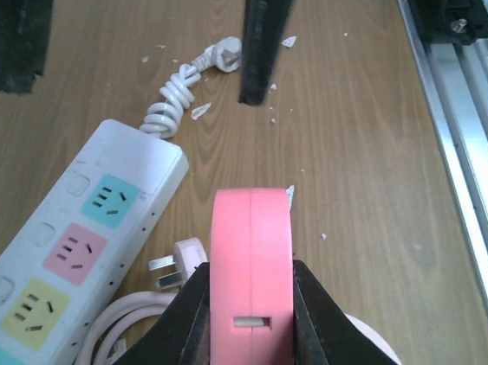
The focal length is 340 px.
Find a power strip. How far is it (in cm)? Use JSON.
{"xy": [40, 297], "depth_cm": 22.0}
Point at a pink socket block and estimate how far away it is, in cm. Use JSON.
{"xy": [73, 257], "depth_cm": 23.2}
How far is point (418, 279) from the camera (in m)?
0.242
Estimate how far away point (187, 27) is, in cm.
36.9
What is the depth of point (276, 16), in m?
0.076
